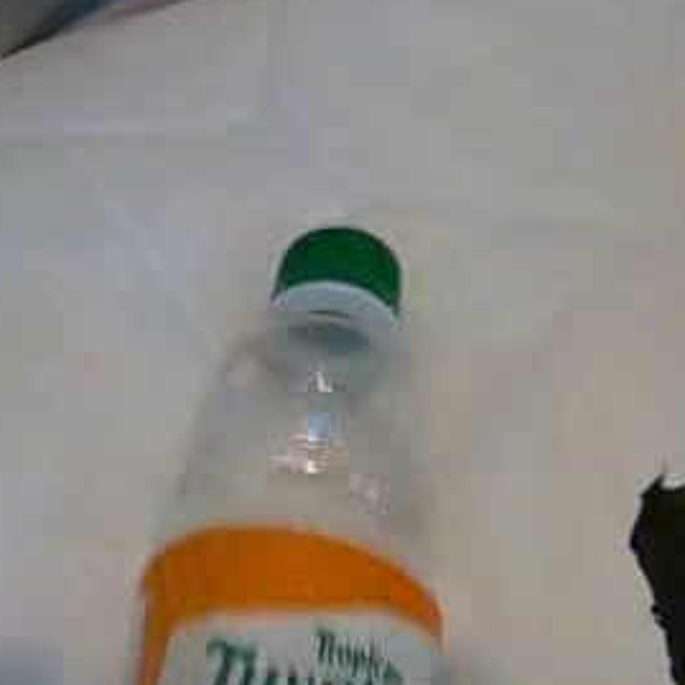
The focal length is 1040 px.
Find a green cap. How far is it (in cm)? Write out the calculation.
Location: (342, 255)
Edges: (282, 256), (401, 274)
Size in the image = sqrt((401 - 282)^2 + (274 - 256)^2) = 120 px
Real size ≈ 2.9 cm
Distance = focal length * real size / size in the image = 1040 * 2.9 / 120 = 25.1 cm
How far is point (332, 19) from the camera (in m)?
0.31
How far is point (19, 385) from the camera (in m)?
0.25
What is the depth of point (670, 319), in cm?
26.4
